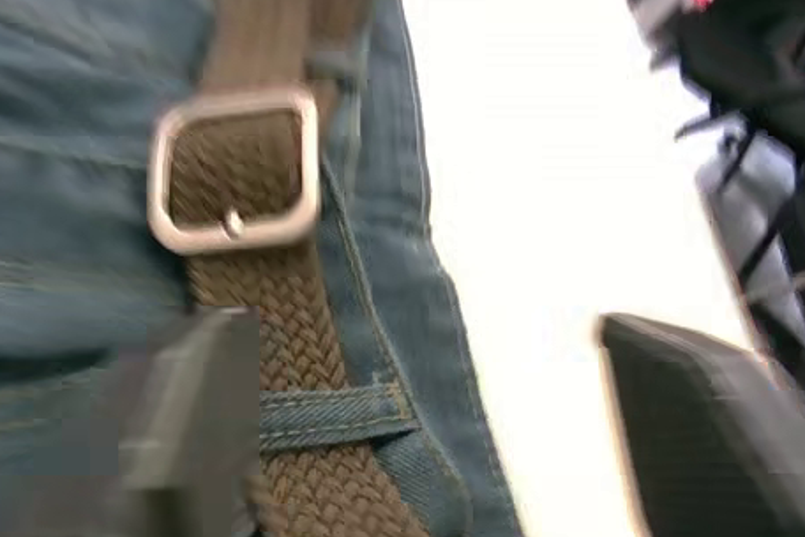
Jaw opening for the silver buckle? In cm, please.
Answer:
Maybe 3.8 cm.
Work out how far the silver buckle is from the camera's viewpoint. In cm, please.
Answer:
Maybe 15.3 cm.
